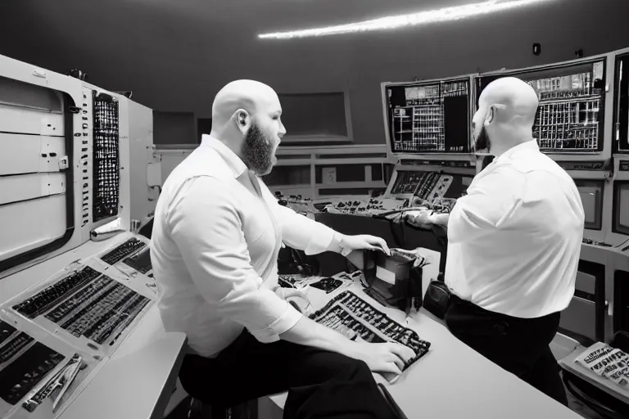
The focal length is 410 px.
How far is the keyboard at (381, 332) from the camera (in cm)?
122.2
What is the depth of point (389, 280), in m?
1.337
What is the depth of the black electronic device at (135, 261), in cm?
185.3
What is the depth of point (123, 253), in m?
1.862
